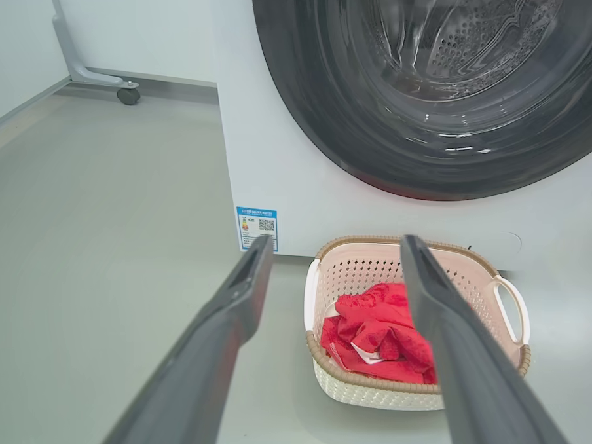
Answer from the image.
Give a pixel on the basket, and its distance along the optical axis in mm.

361,267, 545 millimeters

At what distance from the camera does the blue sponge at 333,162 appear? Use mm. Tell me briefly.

The camera can't see the blue sponge from here.

